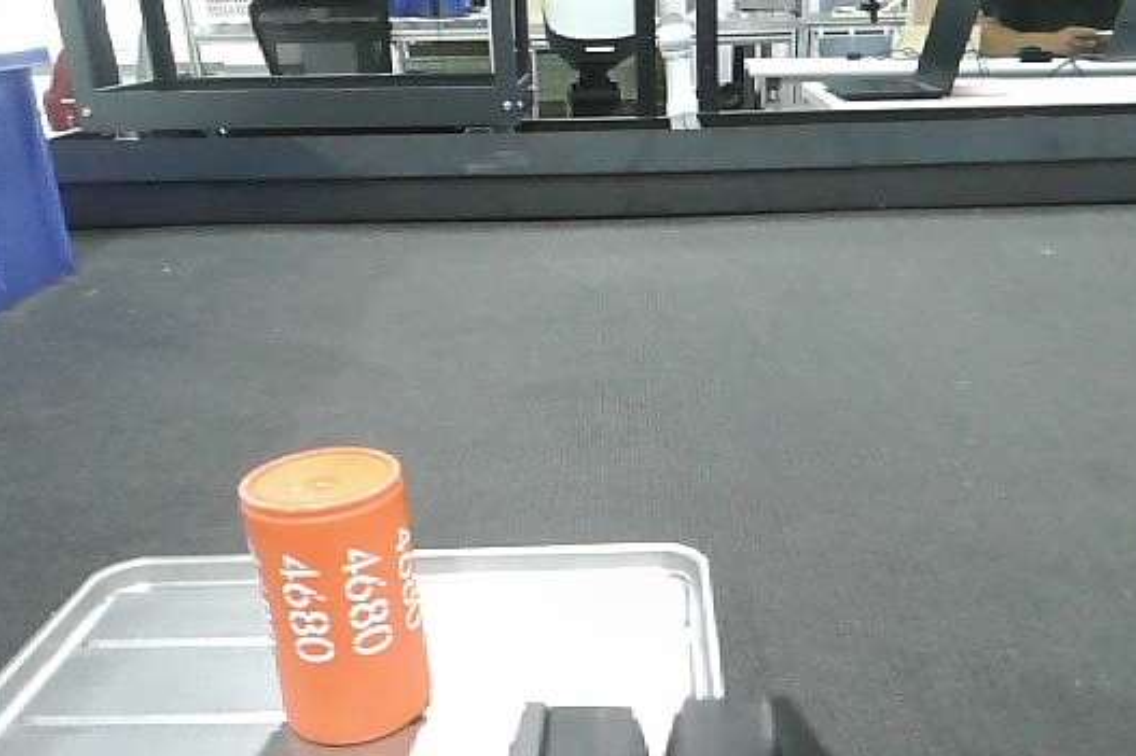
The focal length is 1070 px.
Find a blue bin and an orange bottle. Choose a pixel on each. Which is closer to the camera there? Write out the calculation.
Blue bin: pixel (14, 248), depth ~ 79.4 cm
Orange bottle: pixel (326, 511), depth ~ 30.0 cm
Compare the depths: 30.0 < 79.4
Answer: orange bottle
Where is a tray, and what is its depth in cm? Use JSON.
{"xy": [134, 716], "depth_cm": 34.4}
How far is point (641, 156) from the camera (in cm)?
100.2
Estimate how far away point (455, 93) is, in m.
1.687
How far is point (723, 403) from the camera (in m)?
0.586
